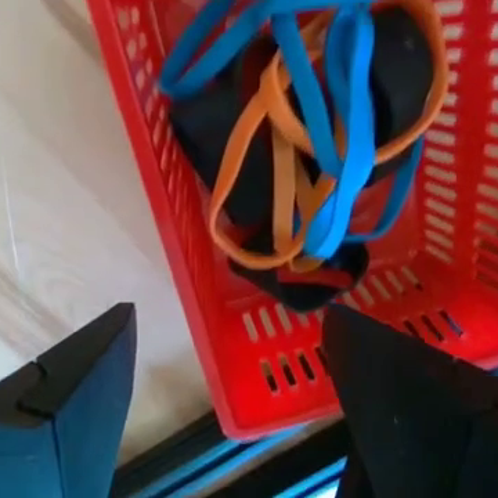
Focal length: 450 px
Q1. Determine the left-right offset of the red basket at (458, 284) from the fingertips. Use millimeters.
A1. 92 millimeters right

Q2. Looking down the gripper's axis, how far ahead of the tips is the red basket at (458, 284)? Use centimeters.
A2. approximately 6.2 centimeters

